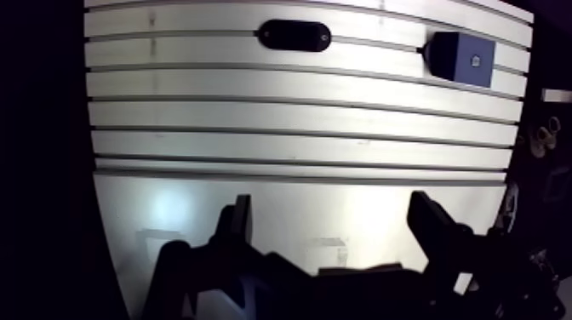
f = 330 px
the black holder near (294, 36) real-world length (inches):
4.4
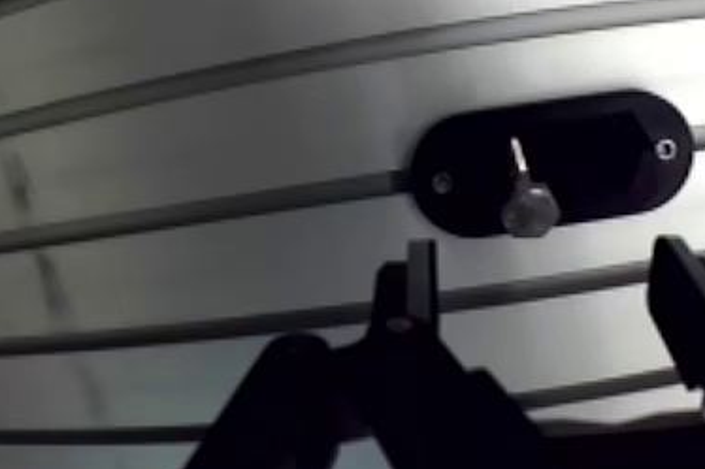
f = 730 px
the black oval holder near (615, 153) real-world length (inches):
4.2
